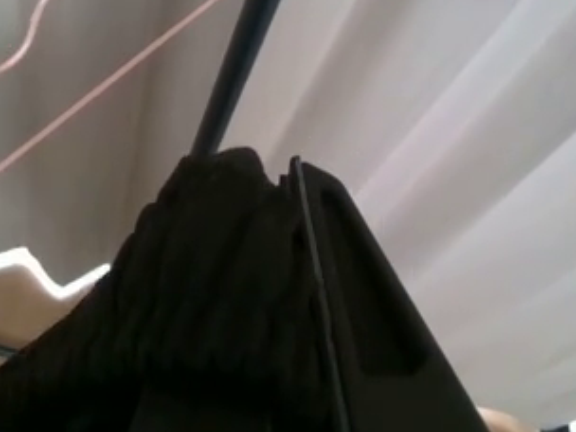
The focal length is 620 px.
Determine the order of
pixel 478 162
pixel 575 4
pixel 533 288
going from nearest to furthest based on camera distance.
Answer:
pixel 575 4, pixel 478 162, pixel 533 288

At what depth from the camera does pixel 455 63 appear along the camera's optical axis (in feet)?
2.315

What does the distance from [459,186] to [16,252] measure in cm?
92.1

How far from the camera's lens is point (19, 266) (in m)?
1.305

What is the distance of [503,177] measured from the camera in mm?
837

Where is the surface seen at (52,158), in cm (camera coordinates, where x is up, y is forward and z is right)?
(9.2, 94.8, -37.7)

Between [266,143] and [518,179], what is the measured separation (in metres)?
0.342

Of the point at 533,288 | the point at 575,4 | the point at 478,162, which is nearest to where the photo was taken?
the point at 575,4

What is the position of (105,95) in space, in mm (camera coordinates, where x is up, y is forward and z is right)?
(169, 845, -258)

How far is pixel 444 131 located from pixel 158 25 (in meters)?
0.385

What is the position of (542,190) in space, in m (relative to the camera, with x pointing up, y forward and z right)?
(0.033, 0.846, 0.334)

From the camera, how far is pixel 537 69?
27.53 inches

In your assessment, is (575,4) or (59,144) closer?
(575,4)

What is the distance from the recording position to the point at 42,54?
77.7cm

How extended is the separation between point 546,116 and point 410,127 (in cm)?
15.5

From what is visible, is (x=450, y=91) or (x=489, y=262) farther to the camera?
(x=489, y=262)

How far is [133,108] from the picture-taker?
0.884 m

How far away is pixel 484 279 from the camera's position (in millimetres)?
1049

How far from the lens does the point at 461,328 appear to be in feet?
3.946

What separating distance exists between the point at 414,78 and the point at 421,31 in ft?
0.216

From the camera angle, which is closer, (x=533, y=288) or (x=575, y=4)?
(x=575, y=4)

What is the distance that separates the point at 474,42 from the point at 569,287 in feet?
1.725

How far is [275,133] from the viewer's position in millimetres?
885
